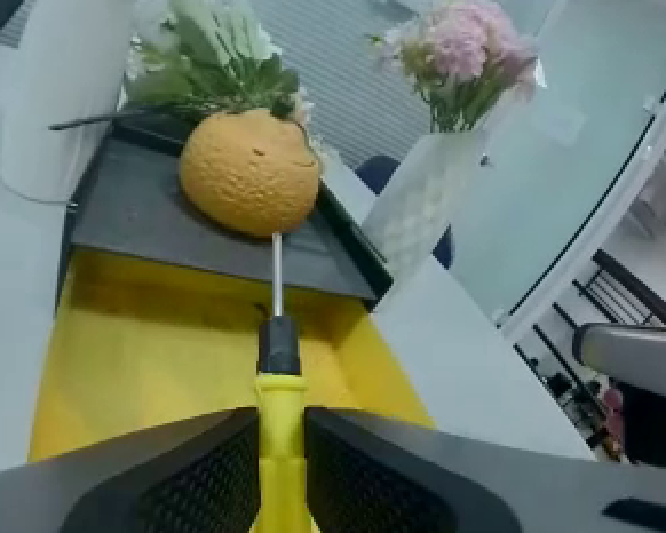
<question>I want to know how far point 541,227 is from the screwdriver near 280,531. Use a full sentence.</question>
<answer>A string stretched from point 541,227 to the screwdriver near 280,531 would measure 194.2 cm.</answer>
<question>What's farther from the viewpoint: point 541,227 or the screwdriver near 280,531? Use a full sentence.</question>
<answer>Of point 541,227 and the screwdriver near 280,531, the more distant from the viewpoint is point 541,227.</answer>
<question>Estimate the camera's range to point 289,19. Use a full sentence.</question>
<answer>Point 289,19 appears at a camera distance of 88.3 cm.</answer>
<question>Now find how far point 548,101 is from point 289,19. Use a full sentence.</question>
<answer>Measured in 3D, the distance from point 289,19 to point 548,101 is 114.9 cm.</answer>
<question>Point 65,72 is how far from the camera? Use a full sentence.</question>
<answer>In camera coordinates, point 65,72 has a depth of 17.3 cm.</answer>
